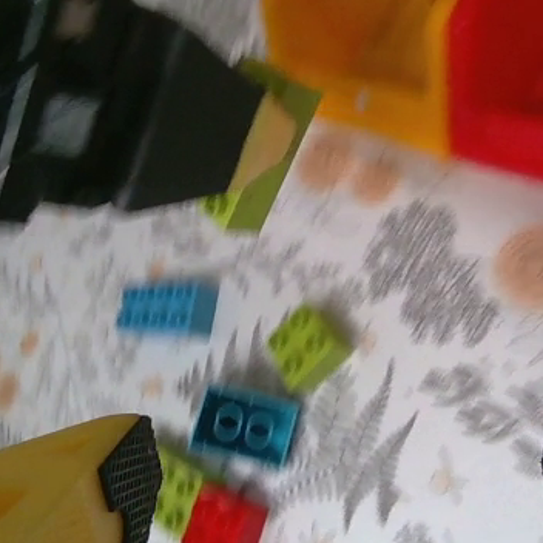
Would a small pan to the left move the small blue lego at x=162, y=306 closer to the edge of the picture? -> no
To shift a digital zoom from framing the blue brick at x=249, y=424 to framing the small blue lego at x=162, y=306, which horizontal direction must the view pan in the image, right or left? -> left
